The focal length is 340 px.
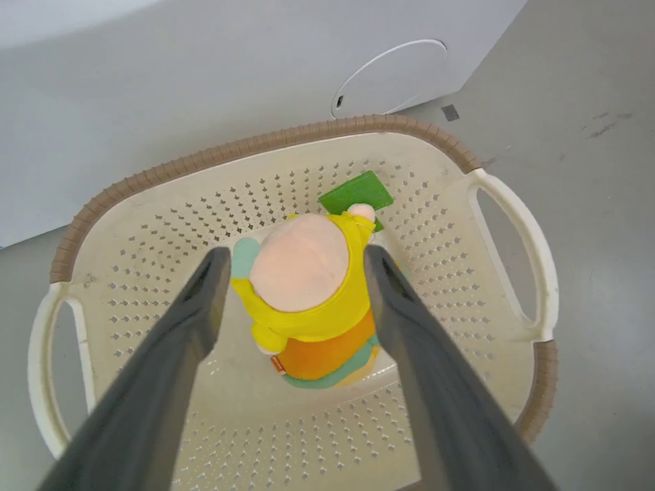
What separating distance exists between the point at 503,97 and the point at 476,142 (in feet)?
0.247

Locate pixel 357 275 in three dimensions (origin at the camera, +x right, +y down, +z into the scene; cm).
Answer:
(2.1, 2.3, 24.8)

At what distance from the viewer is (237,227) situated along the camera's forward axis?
1.088ft

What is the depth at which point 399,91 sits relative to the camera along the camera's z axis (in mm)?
324

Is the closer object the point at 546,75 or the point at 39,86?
the point at 39,86

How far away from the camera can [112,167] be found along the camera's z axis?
0.260 metres

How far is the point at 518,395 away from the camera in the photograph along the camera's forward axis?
0.710ft

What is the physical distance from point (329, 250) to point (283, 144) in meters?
0.082

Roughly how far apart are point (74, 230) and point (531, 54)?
0.553 m

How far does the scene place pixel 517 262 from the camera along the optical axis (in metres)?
0.387

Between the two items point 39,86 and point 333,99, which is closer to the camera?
point 39,86

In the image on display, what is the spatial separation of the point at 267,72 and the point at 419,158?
0.421 feet

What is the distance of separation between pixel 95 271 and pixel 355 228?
7.58 inches

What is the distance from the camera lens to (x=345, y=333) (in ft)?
0.908

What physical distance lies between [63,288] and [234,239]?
168 millimetres

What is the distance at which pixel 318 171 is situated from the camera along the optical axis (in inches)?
10.69

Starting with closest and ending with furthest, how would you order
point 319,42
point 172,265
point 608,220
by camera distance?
point 319,42 → point 172,265 → point 608,220

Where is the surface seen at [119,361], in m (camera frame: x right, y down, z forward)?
(-0.157, 0.087, 0.238)

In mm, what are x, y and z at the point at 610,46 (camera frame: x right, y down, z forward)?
(388, -273, 454)

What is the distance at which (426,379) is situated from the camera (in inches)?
2.61

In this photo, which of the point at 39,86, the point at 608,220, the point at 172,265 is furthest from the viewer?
the point at 608,220

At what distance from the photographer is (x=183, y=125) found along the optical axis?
0.245 meters

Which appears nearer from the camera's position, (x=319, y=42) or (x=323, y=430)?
(x=319, y=42)
